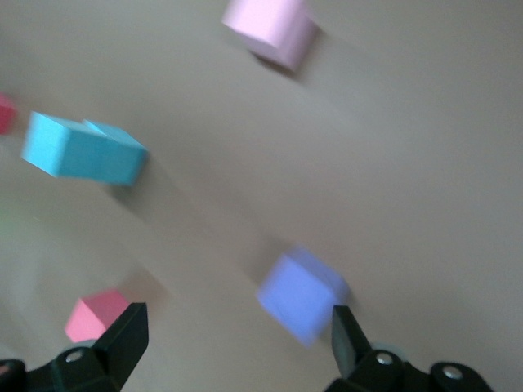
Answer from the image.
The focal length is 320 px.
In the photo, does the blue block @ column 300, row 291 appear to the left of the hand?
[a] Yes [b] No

[b]

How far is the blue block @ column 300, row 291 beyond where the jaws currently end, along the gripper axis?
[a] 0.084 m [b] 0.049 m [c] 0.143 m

[c]

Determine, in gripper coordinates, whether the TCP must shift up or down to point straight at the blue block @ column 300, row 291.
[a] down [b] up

[a]

